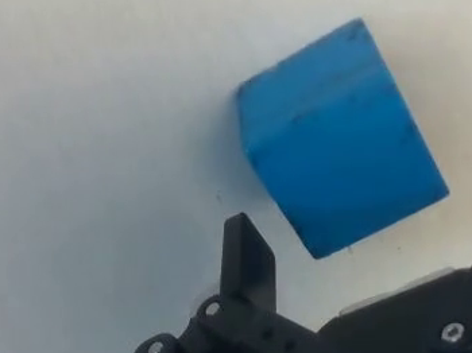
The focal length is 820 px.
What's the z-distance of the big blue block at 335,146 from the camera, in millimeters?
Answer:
245 mm
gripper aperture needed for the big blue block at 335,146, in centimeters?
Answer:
4.8 cm
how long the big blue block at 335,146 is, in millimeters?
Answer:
67 mm
